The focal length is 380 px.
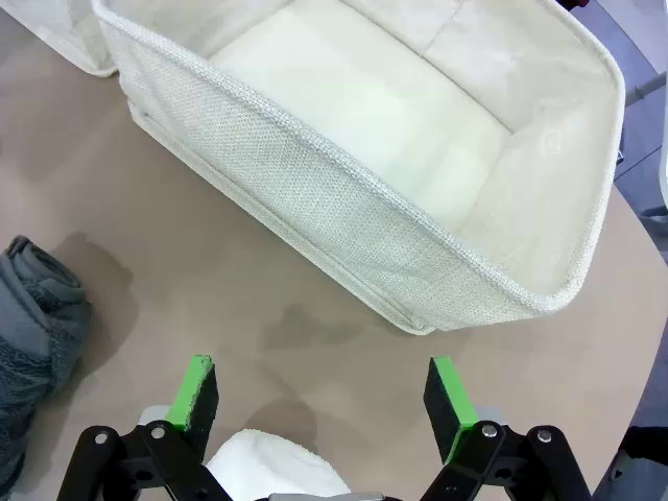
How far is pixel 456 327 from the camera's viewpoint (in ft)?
0.645

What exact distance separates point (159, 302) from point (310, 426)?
0.422 feet

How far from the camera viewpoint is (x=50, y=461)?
19.2cm

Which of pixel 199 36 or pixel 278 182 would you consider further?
pixel 199 36

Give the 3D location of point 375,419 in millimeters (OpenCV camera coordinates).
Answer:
(28, 111, 245)

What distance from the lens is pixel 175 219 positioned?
235 millimetres

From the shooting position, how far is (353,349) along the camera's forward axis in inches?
9.77

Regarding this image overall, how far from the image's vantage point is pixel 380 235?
15.6 centimetres

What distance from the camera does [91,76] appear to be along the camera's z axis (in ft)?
0.758

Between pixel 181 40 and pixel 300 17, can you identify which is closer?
pixel 181 40

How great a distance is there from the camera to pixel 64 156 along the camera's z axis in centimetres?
22.1

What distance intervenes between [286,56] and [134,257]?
0.185 metres

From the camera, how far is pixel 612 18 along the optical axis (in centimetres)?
135.7

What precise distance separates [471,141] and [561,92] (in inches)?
3.41

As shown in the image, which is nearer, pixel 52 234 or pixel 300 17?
pixel 52 234

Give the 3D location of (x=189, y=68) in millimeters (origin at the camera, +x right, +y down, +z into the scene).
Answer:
(-57, -74, 128)

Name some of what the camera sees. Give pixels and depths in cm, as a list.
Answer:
- white towel [277,471]: 16.2 cm
- grey towel [36,314]: 14.7 cm

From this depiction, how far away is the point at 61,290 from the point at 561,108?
1.158 ft
